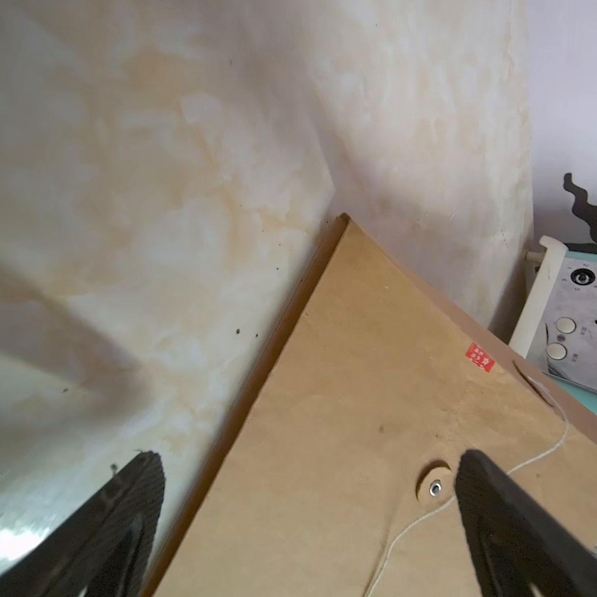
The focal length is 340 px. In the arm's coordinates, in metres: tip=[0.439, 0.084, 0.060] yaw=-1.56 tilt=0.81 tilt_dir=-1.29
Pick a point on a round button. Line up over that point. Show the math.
Round button: pixel (554, 350)
Where the gripper would land: (226, 408)
Error right in the image: about 0.305 m
Error up in the image: about -0.068 m, ignoring height (the point only appears above the landing spot because of the viewpoint)
Image right, in the arm's axes = (cos(yaw), sin(yaw)) = (cos(-1.56), sin(-1.56)) = (0.011, -1.000)
Image up, in the arm's axes = (-sin(yaw), cos(yaw)) = (1.000, 0.011)
Move = error right * image right + error up * image up = 0.305 * (0.011, -1.000) + (-0.068) * (1.000, 0.011) = (-0.065, -0.306) m
New position = tip + move = (0.439, 0.084) + (-0.065, -0.306) = (0.374, -0.222) m
Distance to move = sqrt((-0.065)^2 + (-0.306)^2) = 0.313 m
Lined up already (within 0.02 m)? 0.313 >= 0.02, so no
